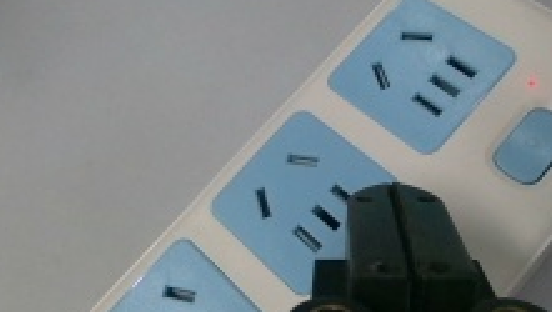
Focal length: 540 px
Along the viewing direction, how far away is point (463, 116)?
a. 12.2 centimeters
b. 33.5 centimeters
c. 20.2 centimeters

a

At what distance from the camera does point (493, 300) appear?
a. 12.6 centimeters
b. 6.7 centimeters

b

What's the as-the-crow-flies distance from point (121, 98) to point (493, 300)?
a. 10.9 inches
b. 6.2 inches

b

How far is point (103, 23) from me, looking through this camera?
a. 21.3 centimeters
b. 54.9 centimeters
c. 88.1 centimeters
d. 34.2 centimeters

a

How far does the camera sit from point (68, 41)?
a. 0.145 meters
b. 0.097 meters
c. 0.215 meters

c

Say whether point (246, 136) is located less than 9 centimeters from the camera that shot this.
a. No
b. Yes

a

